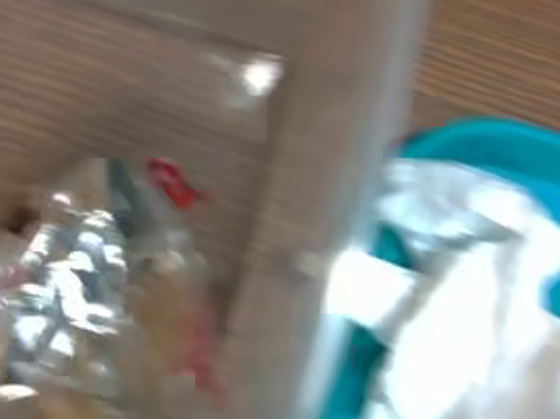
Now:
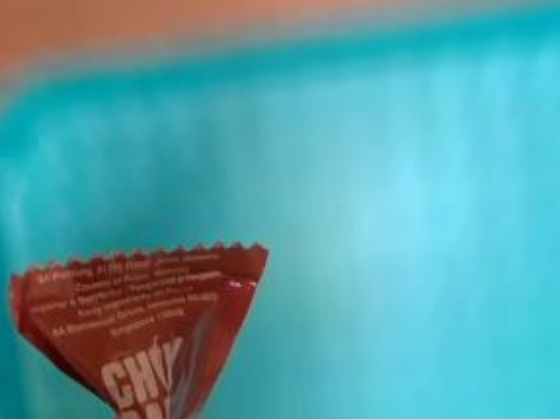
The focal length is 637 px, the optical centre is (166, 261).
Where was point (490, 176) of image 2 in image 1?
out of view
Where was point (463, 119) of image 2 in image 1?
out of view
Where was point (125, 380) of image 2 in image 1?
moved
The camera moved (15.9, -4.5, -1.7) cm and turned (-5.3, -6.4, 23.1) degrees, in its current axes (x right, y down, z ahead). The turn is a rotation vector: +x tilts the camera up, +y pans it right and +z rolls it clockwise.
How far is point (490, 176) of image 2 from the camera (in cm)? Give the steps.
Same point in image 1: out of view, so can't triangulate
Depth by eye ≈ 22.6 cm
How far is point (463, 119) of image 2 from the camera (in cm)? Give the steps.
Same point in image 1: out of view, so can't triangulate
Depth by eye ≈ 22.6 cm
